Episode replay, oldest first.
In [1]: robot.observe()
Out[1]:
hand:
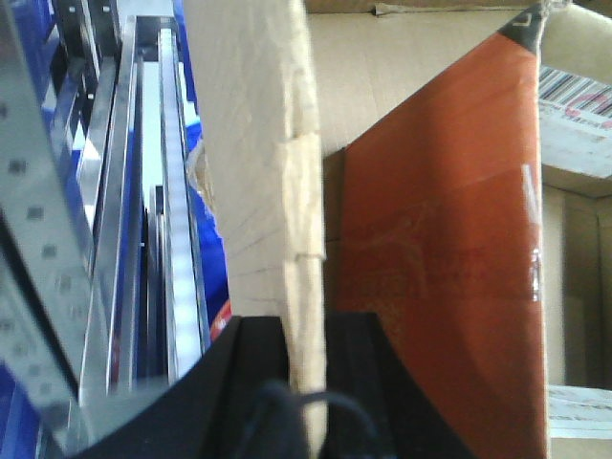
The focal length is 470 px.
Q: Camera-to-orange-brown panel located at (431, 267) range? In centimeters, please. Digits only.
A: 18.3
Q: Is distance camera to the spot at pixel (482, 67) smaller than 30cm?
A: yes
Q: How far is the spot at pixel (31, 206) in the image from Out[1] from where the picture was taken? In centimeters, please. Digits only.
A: 35.4
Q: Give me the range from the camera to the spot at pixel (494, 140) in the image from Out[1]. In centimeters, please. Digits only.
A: 14.9
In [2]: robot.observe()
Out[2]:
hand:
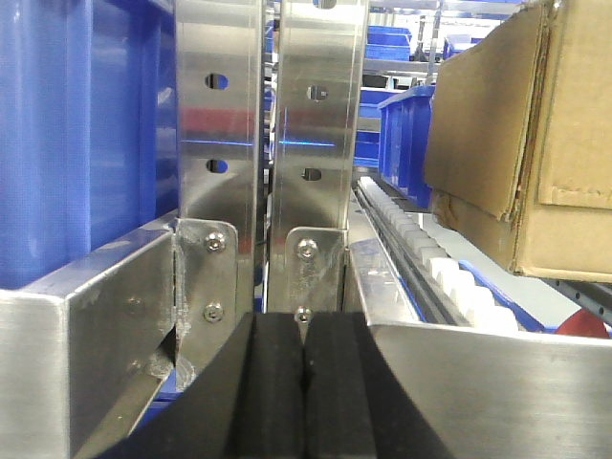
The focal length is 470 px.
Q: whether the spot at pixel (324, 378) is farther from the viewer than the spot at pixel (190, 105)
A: no
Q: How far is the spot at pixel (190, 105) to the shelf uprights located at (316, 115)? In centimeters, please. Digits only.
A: 7.2
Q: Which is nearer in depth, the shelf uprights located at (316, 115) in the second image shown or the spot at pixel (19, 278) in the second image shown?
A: spot at pixel (19, 278) in the second image shown
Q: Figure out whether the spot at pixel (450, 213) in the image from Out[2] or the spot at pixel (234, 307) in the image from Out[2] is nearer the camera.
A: spot at pixel (234, 307) in the image from Out[2]
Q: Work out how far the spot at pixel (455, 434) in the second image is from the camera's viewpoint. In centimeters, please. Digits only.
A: 15.4
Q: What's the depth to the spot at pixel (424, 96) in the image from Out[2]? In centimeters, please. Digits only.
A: 74.6
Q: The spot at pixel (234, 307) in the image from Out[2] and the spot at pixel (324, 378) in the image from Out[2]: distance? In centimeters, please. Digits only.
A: 22.1
